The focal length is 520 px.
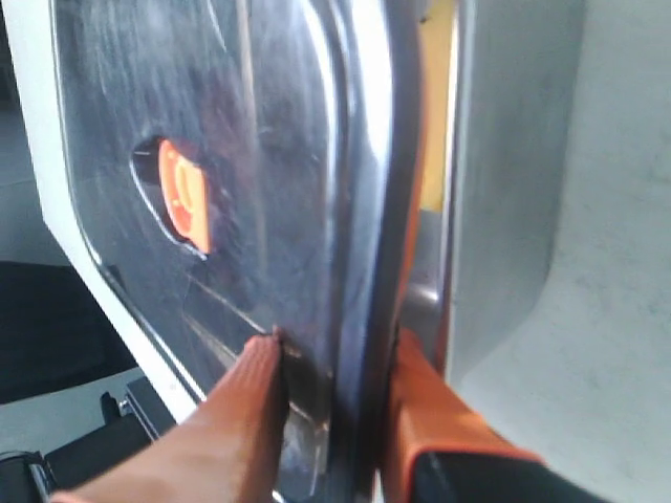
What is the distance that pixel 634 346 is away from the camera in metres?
0.130

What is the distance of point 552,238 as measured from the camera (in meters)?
0.139

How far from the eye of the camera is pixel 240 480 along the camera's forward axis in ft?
0.213

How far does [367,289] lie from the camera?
0.266 feet

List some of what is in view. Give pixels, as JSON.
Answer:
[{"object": "yellow cheese", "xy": [435, 116]}]

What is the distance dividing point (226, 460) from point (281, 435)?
1.63 inches

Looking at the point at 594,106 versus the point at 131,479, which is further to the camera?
the point at 594,106

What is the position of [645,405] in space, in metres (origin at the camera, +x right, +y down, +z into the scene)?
(0.079, 0.044, 0.132)

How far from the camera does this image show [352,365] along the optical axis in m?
0.086

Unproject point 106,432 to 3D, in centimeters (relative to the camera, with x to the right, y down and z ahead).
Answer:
(-27.7, 24.7, 63.5)

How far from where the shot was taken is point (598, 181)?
127 millimetres

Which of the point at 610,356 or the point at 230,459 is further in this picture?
the point at 610,356

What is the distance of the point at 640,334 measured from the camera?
129mm

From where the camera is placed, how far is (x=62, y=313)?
1.520 metres

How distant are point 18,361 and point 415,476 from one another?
170.4 centimetres

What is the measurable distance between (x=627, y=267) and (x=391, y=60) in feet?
0.298

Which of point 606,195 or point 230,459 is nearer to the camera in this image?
point 230,459

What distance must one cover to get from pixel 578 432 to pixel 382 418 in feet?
0.287
